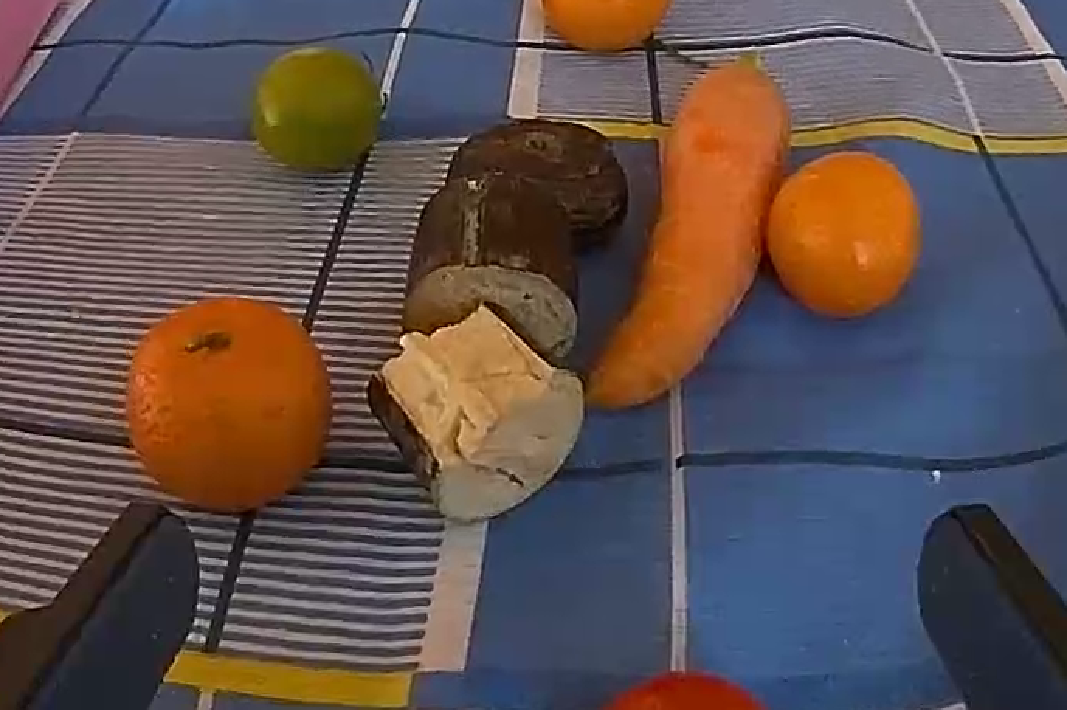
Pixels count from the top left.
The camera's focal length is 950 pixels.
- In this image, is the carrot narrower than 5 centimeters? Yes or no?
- yes
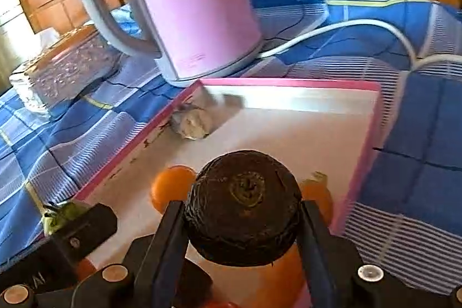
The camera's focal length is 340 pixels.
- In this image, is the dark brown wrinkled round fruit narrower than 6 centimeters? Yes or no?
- yes
